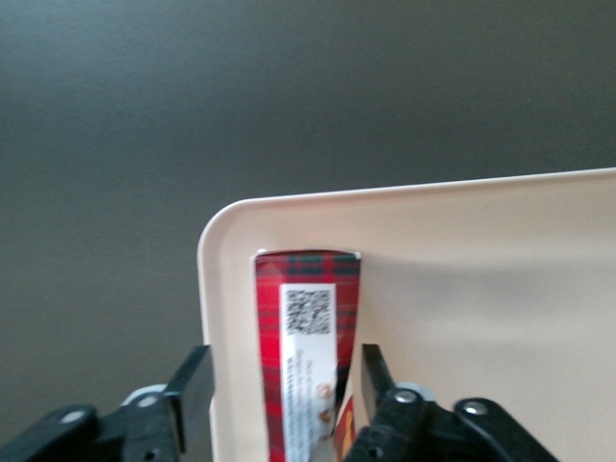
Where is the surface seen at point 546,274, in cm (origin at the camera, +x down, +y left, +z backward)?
(2.4, -14.8, -23.4)

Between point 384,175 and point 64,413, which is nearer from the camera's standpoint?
point 64,413

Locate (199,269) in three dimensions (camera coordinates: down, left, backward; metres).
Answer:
(0.021, 0.069, -0.231)

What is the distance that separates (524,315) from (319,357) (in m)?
0.17

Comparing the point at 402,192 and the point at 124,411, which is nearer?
the point at 124,411

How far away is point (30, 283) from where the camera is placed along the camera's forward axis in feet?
0.80

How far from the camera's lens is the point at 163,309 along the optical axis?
0.787 feet

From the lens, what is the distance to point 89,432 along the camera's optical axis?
0.10m

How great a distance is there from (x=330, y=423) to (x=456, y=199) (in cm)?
16.3

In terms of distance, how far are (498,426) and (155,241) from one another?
215 millimetres

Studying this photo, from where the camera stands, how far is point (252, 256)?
0.775 ft

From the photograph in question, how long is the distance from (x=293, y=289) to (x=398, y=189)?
0.419 feet

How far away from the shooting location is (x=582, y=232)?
0.23 meters

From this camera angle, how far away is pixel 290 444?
130mm

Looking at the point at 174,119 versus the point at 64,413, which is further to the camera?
the point at 174,119

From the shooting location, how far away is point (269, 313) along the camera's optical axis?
0.14m

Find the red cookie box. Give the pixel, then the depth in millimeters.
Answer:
(305, 355), 131 millimeters

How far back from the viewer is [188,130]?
0.24 metres
